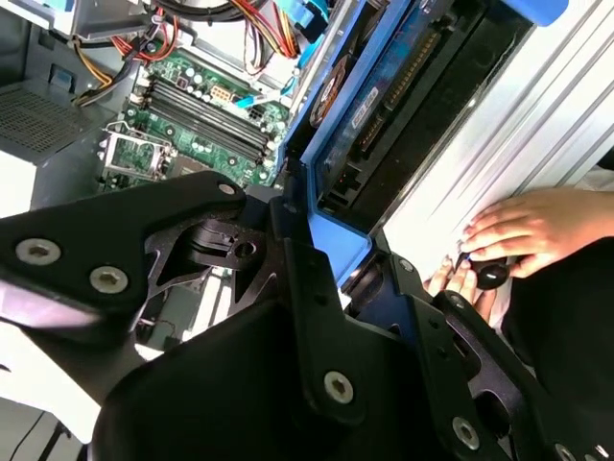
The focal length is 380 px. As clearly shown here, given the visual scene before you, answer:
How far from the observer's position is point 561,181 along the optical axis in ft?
1.524

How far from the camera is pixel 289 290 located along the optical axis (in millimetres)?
82

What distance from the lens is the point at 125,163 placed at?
435mm

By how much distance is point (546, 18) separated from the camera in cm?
10.3

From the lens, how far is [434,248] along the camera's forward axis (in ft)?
1.704

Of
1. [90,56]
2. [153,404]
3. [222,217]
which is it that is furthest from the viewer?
[90,56]

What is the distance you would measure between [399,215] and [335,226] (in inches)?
14.92

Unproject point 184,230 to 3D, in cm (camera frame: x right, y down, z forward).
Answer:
(-3.2, 0.1, 9.9)

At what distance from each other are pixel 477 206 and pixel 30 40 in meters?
0.535

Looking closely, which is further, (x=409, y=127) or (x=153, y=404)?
(x=409, y=127)

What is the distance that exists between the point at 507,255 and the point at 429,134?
398mm

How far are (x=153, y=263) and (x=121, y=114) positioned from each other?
1.283 feet

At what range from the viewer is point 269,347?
0.074 metres

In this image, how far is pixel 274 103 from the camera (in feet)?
1.329

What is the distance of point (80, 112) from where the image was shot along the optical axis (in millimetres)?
382

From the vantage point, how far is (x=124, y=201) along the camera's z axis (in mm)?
85

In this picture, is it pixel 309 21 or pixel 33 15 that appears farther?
pixel 33 15

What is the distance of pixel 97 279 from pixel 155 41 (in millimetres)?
380

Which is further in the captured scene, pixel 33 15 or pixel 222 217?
pixel 33 15

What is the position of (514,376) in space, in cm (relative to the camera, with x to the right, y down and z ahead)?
(5.3, 3.7, 9.6)

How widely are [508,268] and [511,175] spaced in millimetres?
118

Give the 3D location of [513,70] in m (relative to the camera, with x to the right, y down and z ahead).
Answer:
(0.222, -0.168, 0.400)

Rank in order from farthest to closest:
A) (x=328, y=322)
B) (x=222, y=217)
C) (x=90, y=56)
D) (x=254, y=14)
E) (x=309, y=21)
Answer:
(x=90, y=56) → (x=254, y=14) → (x=309, y=21) → (x=222, y=217) → (x=328, y=322)
